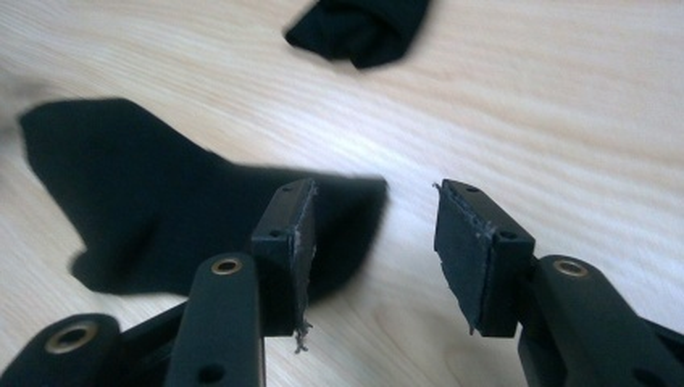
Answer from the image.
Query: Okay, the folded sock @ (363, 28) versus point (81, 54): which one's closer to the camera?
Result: the folded sock @ (363, 28)
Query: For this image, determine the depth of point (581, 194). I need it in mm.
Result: 149 mm
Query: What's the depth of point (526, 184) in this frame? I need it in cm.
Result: 15.6 cm
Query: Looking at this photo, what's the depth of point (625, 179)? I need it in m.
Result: 0.148 m
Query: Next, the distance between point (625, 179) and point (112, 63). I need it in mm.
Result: 346 mm
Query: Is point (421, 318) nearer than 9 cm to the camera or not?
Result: no
